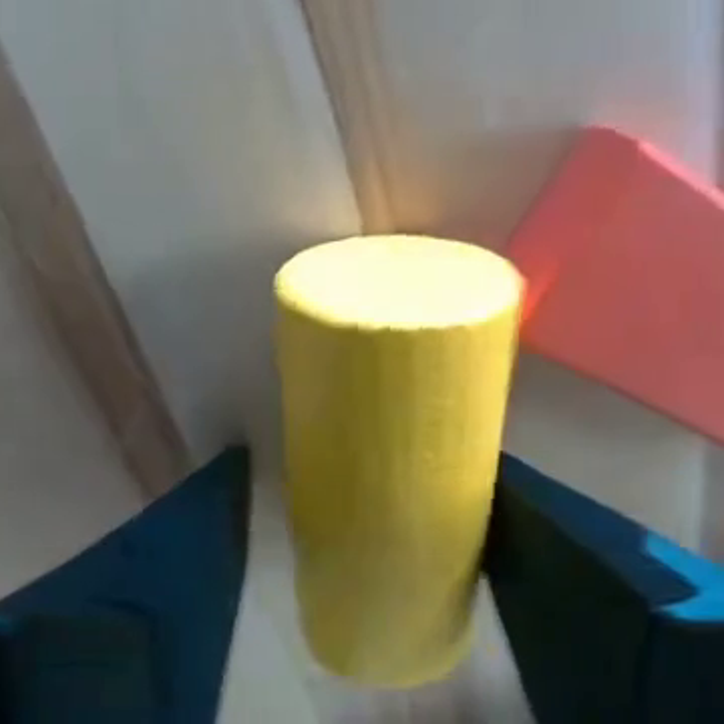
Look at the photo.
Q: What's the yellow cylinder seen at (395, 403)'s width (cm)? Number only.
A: 2.7
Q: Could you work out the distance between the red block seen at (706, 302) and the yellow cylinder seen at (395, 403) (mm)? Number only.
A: 49
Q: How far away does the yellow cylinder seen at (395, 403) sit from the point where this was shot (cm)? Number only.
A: 7.2
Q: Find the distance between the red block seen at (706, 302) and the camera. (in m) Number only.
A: 0.088
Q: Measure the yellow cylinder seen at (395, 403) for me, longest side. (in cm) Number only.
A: 6.4
